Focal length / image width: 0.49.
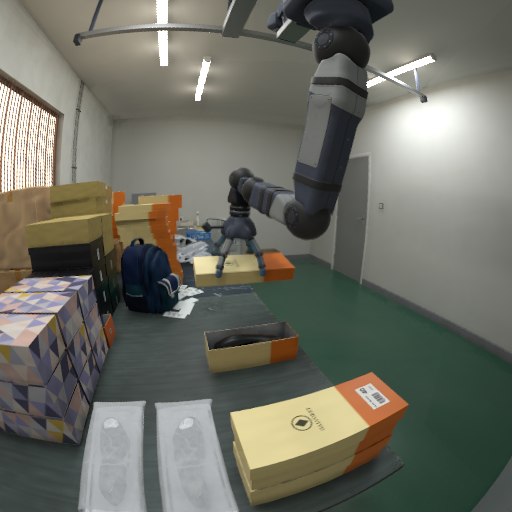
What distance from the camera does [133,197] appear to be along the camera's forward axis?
3.694 meters

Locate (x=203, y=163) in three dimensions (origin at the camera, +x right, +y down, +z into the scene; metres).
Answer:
(-0.947, -1.668, 4.205)

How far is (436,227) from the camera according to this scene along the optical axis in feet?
7.574

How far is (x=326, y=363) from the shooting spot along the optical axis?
6.029 ft

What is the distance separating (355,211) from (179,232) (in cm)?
270.8

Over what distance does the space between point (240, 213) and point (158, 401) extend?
0.562 meters

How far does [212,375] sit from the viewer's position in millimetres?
682

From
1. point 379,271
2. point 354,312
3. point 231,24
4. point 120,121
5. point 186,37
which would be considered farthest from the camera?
point 120,121

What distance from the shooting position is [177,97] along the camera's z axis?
2.988 metres

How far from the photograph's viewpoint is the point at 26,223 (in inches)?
37.95

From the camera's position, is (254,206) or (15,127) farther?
(15,127)

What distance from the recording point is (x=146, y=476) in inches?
12.80

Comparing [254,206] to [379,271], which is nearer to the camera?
[254,206]

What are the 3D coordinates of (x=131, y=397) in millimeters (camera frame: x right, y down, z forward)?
(-342, 389, 547)

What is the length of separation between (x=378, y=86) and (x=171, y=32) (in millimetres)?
2429

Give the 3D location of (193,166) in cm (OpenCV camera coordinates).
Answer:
(-112.0, -160.4, 416.5)

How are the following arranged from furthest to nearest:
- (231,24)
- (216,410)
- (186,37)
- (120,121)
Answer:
(120,121)
(186,37)
(231,24)
(216,410)

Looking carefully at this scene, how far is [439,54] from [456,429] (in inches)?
118.56

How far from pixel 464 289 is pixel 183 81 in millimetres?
4053

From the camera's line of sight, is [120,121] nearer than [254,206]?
No

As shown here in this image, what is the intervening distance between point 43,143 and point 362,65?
257.0 centimetres

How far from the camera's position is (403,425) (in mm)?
1102

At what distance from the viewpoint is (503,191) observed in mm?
1439
